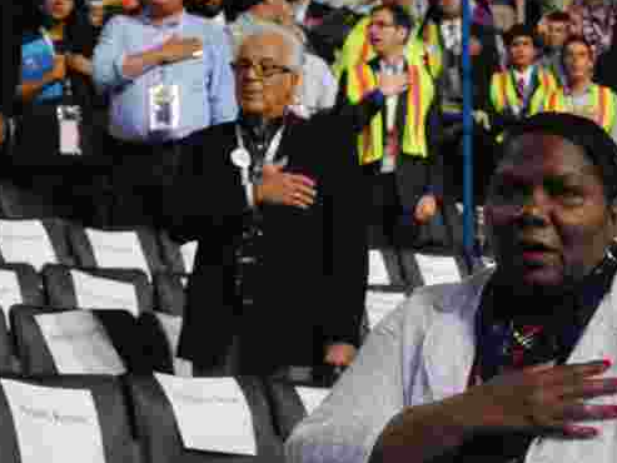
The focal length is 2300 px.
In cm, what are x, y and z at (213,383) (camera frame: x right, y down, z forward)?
(-28, 45, 679)

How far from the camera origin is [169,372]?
7.99m

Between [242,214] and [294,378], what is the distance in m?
0.56

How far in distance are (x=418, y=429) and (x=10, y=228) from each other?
6.62 metres

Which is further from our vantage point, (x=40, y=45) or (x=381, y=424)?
(x=40, y=45)

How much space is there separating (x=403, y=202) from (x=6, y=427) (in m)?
5.00

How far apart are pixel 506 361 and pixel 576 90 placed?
841 centimetres

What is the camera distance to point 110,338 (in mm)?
7939

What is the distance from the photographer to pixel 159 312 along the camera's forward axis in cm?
872

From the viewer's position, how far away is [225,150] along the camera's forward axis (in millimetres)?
7385

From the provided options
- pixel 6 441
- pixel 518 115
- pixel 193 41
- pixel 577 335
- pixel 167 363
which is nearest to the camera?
pixel 577 335

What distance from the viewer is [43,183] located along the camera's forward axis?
10645mm

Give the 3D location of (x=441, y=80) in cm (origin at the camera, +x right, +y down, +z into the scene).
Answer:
(67, -76, 1160)

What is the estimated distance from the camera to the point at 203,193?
7.26 m

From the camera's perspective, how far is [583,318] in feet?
10.9

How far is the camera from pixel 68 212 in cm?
1073

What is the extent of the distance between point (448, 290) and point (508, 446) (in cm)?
32

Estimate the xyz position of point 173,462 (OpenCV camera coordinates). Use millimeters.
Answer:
(-385, 658, 6530)

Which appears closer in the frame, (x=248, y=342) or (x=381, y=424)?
(x=381, y=424)

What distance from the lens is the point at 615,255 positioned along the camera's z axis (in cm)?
350

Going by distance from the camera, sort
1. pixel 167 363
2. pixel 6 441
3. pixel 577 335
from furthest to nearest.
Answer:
pixel 167 363, pixel 6 441, pixel 577 335

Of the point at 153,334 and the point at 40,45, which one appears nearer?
the point at 153,334

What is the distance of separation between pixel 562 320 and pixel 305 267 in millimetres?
3906
